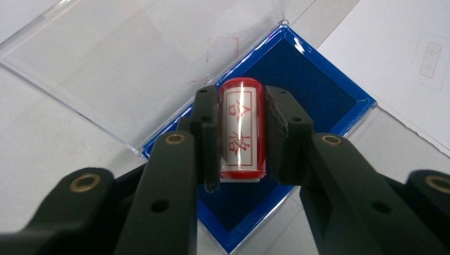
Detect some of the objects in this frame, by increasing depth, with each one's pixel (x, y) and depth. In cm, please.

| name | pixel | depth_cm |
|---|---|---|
| blue ink pad | [334, 103] | 15.0 |
| white paper | [398, 52] | 17.2 |

